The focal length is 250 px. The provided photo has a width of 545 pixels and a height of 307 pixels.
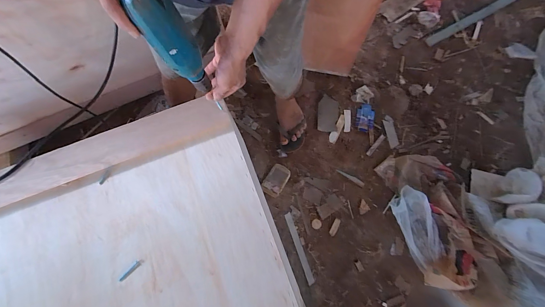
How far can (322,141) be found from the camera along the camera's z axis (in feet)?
3.330

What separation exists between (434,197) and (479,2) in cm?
97.2

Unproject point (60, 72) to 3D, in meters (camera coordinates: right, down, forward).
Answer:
(-0.653, -0.250, 0.777)

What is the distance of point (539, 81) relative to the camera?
1037 millimetres

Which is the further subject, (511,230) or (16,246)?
(511,230)

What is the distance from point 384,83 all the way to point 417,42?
0.292 metres

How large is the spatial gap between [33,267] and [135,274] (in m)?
0.213

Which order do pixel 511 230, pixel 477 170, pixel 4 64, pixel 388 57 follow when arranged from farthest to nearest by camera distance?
pixel 388 57 > pixel 477 170 > pixel 511 230 > pixel 4 64

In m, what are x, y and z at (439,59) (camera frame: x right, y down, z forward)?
(0.733, -0.412, 1.092)

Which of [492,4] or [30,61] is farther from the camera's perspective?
[492,4]

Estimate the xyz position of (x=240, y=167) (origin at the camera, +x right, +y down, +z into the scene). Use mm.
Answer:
(-71, 31, 555)

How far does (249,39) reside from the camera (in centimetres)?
41.1

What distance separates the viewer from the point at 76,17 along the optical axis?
65.4 centimetres

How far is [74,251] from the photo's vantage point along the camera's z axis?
1.716 feet

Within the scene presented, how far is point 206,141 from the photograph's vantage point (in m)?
0.572

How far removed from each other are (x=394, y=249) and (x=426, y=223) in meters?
0.158

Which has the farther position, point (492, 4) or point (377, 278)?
point (492, 4)

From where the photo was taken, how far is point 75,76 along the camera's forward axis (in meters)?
0.810

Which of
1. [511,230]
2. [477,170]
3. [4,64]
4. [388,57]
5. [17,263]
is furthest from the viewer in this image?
[388,57]

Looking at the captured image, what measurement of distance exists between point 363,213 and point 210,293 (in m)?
0.655

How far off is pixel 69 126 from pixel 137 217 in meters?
0.752

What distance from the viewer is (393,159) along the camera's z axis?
0.990m

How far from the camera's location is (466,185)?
3.169 feet
